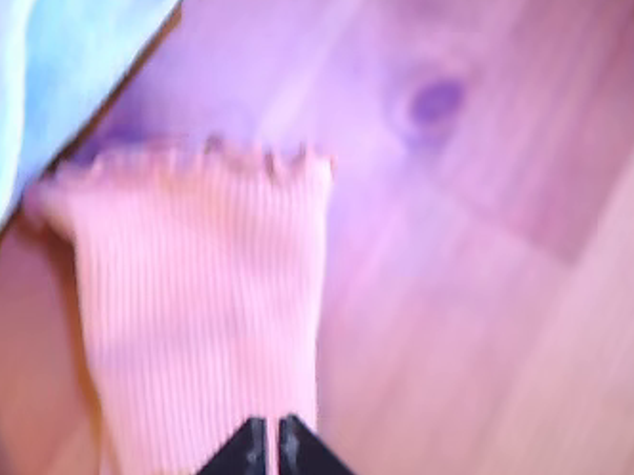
Pixel (266, 210) appears at a camera distance of 20.1 cm.
In the comparison between the frilly-cuffed ribbed pink sock located at (191, 325) and pixel (631, 172), the closer to the camera is the frilly-cuffed ribbed pink sock located at (191, 325).
By my estimate, pixel (8, 144) is 17.5 cm from the camera.
